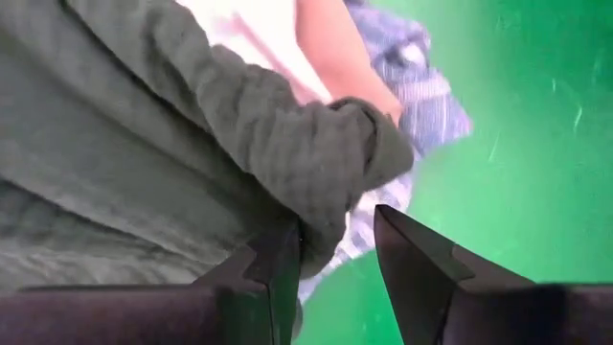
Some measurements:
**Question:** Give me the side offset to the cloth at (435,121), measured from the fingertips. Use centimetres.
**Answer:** right by 5.4 centimetres

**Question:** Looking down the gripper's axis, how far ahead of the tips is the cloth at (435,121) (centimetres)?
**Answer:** 5.7 centimetres

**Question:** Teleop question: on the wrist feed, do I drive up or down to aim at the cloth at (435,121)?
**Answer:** up

